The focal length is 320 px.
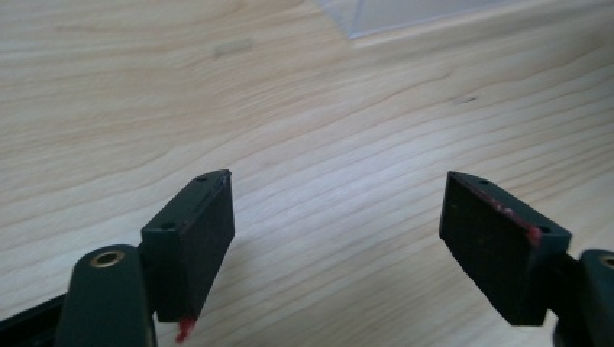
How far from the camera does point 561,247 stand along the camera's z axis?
2.89 inches

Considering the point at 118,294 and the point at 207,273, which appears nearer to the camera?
the point at 118,294

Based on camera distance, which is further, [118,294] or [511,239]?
[511,239]

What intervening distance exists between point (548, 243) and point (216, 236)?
0.09m

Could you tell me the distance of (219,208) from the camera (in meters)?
0.10

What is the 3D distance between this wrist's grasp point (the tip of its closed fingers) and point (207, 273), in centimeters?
5.0

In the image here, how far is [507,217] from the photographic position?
0.270ft

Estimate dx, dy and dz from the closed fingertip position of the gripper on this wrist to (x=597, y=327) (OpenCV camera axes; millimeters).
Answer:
(45, 21, -55)

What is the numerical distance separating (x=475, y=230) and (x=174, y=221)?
0.09m

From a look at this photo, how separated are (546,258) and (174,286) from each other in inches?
3.52

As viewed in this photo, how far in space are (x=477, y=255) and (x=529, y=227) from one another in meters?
0.02

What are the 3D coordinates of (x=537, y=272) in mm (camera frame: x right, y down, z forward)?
(56, 24, 75)

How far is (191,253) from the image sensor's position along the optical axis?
79mm

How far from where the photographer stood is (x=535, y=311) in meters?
0.08

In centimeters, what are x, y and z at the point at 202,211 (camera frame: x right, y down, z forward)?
(-2.8, 1.0, 8.4)

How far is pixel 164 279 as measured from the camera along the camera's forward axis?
7.5 cm

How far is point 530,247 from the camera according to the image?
7.5 centimetres

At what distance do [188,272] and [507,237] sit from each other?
0.08m

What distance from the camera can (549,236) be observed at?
7.3 cm

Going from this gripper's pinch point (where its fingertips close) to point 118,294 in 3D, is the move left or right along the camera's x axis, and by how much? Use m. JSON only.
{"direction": "left", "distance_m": 0.045}

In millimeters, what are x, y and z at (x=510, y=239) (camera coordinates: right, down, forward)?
(53, 17, 82)

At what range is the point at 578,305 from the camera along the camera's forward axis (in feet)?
0.22

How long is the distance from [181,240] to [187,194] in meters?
0.02
